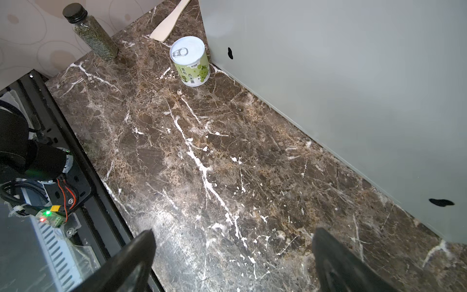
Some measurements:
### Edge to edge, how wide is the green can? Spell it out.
seven centimetres

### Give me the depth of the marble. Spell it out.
thirty-one centimetres

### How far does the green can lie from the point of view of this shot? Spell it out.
thirty-four centimetres

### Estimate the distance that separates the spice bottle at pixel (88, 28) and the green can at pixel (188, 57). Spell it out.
twenty-five centimetres

